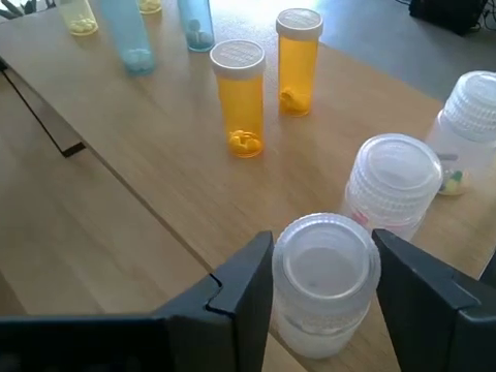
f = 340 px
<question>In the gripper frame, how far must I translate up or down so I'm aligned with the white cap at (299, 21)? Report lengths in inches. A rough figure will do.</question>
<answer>3 up</answer>
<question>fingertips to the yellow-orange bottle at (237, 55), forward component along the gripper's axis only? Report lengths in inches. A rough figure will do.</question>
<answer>3</answer>
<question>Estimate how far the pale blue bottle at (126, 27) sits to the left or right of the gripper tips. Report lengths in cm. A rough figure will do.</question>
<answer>12 to the left</answer>
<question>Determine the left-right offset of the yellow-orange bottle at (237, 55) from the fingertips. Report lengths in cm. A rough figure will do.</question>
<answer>4 to the left</answer>
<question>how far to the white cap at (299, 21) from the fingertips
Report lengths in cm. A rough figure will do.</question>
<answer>13</answer>
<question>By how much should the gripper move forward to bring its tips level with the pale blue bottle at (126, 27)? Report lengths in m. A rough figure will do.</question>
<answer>0.15</answer>
